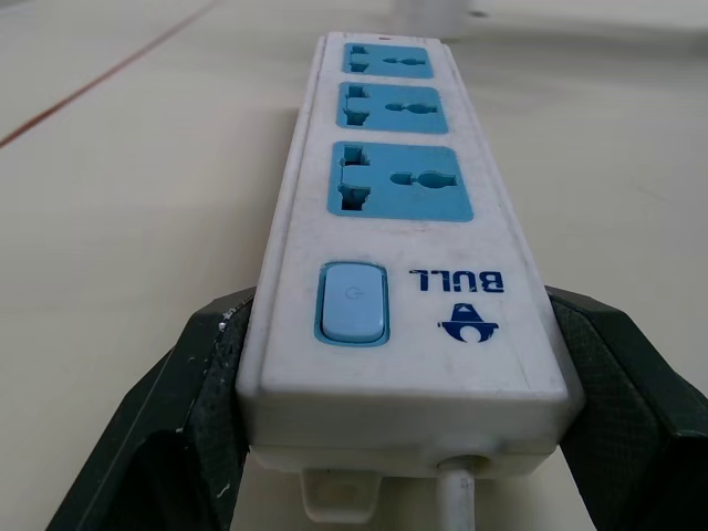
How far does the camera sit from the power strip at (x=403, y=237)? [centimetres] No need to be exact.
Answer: The depth is 9 centimetres.
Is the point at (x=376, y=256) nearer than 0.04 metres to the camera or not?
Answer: no
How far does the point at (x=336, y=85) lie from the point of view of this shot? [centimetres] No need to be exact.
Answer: Roughly 15 centimetres from the viewpoint.
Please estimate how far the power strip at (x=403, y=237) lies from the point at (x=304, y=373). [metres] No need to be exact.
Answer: The distance is about 0.04 metres.
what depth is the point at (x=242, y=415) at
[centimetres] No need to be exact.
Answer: Around 7 centimetres.
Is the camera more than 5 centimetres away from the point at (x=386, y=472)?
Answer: yes
